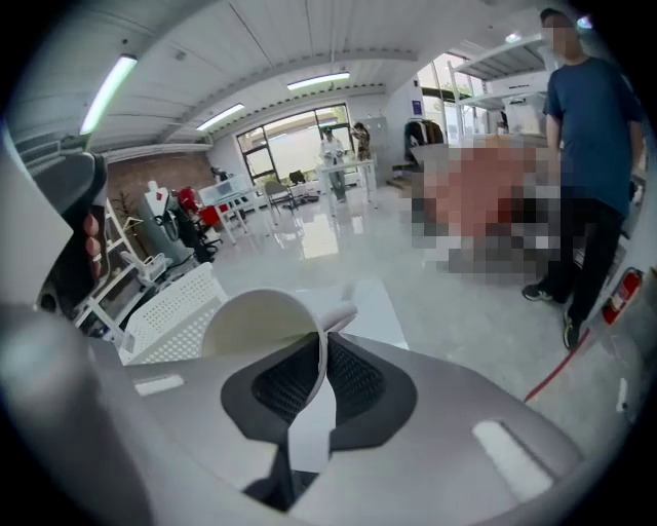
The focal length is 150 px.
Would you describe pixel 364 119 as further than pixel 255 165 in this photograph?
No

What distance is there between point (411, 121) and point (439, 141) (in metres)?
1.002

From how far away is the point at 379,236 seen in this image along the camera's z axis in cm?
167.2

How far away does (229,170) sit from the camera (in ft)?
13.793

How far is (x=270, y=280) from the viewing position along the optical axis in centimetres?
143.4

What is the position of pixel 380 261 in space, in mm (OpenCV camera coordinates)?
(481, 40, 1328)

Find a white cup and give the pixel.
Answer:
(258,320)

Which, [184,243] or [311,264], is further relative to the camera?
[184,243]

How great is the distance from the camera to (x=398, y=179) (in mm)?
3782

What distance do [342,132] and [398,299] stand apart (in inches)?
197.84

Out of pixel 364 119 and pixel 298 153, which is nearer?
pixel 364 119

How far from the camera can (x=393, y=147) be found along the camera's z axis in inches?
149.05

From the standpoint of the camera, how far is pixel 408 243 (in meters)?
1.436

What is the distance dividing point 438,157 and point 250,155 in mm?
5490

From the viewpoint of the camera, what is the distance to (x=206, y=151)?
3.703 metres

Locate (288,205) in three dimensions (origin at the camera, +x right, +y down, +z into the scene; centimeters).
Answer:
(-95.4, -132.0, 385.4)

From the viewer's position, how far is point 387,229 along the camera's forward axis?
1770 mm

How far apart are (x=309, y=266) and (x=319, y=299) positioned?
0.992 m
